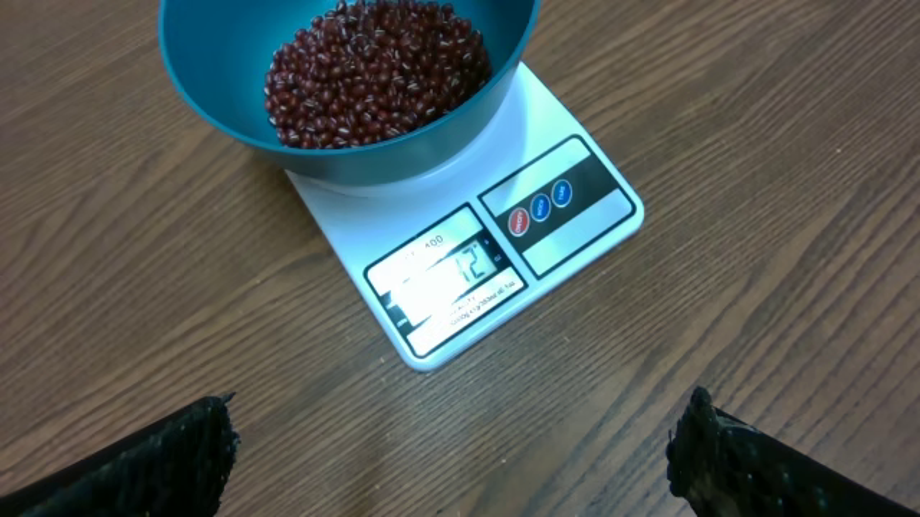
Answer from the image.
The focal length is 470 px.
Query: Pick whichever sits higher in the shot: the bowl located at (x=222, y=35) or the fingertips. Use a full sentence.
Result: In the shot, the bowl located at (x=222, y=35) appears higher than the fingertips.
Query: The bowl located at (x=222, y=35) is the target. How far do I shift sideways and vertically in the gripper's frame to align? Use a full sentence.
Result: To center the bowl located at (x=222, y=35) on the tool axis, the gripper moves 4.8 in left and 2.8 in up.
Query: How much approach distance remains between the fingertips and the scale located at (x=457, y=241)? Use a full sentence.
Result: Along the tool axis, the scale sits beyond the tool tip by 6.2 in.
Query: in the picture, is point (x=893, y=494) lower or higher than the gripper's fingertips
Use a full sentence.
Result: Point (x=893, y=494) is lower in the picture.
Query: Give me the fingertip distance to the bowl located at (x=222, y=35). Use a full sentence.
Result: The separation between the fingertips and the bowl measures 9.3 in.
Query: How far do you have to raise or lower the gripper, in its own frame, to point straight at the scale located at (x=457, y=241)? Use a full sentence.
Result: The gripper's vertical error to the scale located at (x=457, y=241), expressed in its own frame, is 1.1 in down.
